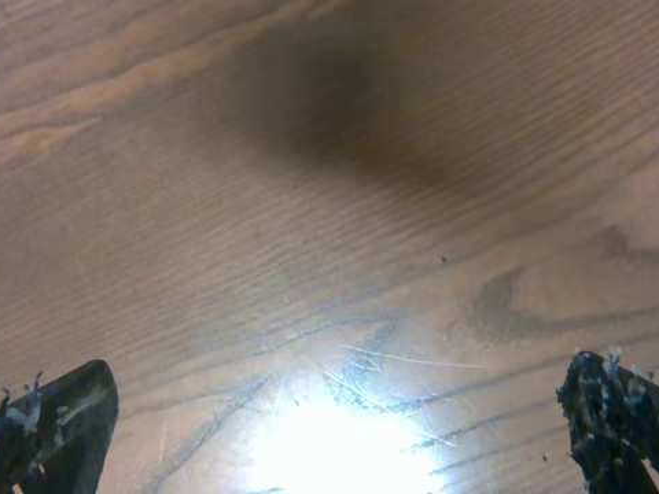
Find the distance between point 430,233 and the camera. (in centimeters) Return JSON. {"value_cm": 25.2}
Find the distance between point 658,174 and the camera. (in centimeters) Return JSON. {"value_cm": 24.5}
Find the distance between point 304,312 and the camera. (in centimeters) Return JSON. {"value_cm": 25.5}
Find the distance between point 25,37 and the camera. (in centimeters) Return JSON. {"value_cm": 26.9}
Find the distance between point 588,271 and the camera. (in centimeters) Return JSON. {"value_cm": 24.6}
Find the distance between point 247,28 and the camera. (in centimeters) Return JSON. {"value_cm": 26.1}
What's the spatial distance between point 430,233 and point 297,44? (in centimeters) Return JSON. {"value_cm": 13.5}
